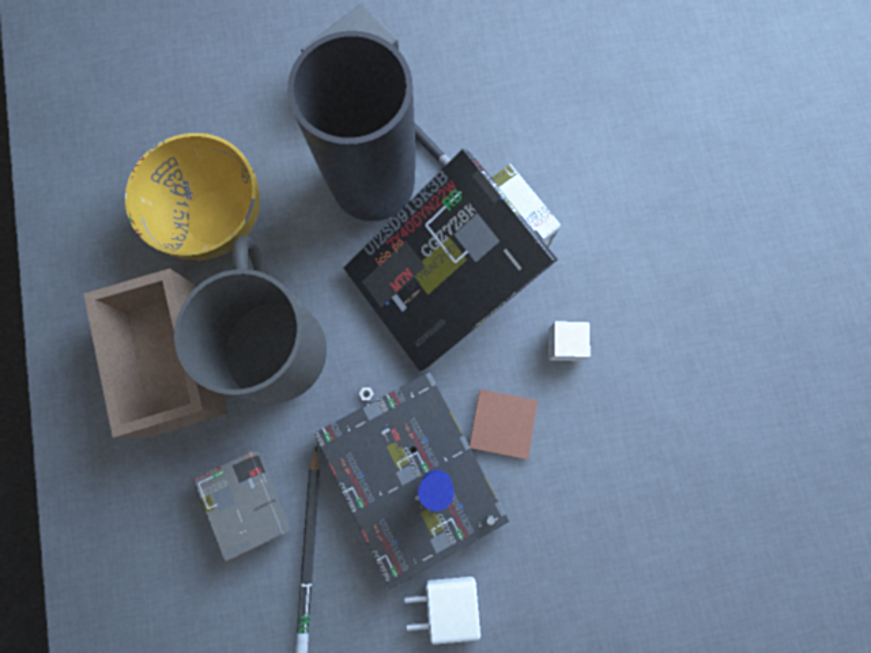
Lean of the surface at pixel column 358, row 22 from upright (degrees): 90
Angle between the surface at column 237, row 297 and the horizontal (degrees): 90
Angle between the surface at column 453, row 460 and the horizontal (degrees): 0
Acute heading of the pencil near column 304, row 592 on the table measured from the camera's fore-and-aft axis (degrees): 2
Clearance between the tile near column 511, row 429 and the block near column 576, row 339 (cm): 3
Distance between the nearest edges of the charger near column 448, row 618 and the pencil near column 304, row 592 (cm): 7
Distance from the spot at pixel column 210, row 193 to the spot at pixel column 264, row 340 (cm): 14
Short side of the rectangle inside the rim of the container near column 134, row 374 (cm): 5
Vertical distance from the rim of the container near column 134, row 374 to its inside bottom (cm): 5
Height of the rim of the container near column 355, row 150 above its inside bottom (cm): 14
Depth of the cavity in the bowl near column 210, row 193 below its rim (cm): 5
